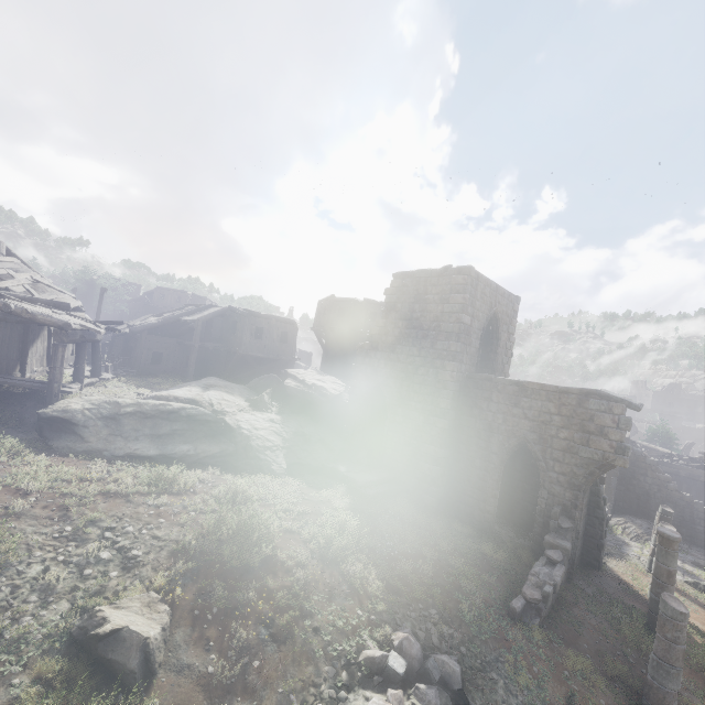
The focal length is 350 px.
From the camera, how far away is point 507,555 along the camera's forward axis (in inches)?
484

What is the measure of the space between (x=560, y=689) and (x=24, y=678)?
33.5 feet

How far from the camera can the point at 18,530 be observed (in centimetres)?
746

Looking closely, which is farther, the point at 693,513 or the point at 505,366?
the point at 693,513

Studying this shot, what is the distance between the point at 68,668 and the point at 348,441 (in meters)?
13.9

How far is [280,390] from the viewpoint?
22.3 m

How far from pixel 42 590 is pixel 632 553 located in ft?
80.2

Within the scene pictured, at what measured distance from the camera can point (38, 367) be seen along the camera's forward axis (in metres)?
16.5

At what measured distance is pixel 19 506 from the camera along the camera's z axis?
8.05 metres

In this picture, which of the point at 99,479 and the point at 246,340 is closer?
the point at 99,479

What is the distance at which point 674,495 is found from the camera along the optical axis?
878 inches

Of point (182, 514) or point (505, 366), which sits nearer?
point (182, 514)

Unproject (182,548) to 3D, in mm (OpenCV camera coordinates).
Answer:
(-3953, 4542, 8188)

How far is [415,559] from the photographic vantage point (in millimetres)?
10617

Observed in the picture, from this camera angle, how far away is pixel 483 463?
1479cm

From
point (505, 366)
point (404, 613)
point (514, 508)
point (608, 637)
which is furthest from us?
point (505, 366)

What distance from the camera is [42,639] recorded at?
232 inches

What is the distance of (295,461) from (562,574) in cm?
1055

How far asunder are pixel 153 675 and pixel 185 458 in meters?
8.09

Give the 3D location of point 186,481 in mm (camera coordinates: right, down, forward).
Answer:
(-5383, 4203, 11445)

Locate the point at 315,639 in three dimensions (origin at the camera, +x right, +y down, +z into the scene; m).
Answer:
(-0.75, 5.80, 7.13)

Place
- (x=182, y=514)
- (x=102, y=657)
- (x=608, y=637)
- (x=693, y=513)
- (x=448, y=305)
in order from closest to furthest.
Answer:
(x=102, y=657), (x=182, y=514), (x=608, y=637), (x=448, y=305), (x=693, y=513)

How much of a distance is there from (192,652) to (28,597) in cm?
313
